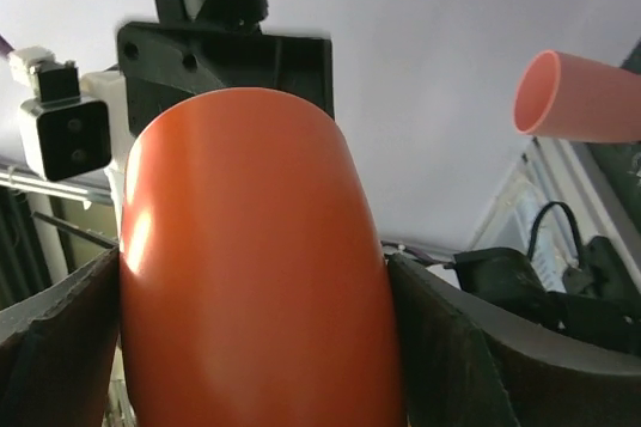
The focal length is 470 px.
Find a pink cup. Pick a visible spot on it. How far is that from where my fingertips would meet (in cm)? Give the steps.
Where the fingertips would meet: at (257, 258), depth ≈ 14.9 cm
Pink cup: at (573, 97), depth ≈ 39.9 cm
Forward = object depth - fingertip depth = 39.9 - 14.9 = 25.0 cm
Right of the fingertips ≈ 26.9 cm
Down from the fingertips ≈ -10.6 cm
Distance = √(forward² + right² + down²) = √(25.0² + 26.9² + (-10.6)²) = 38.2 cm
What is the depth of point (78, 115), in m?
0.25
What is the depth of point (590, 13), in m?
0.51
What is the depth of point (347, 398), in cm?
10.0
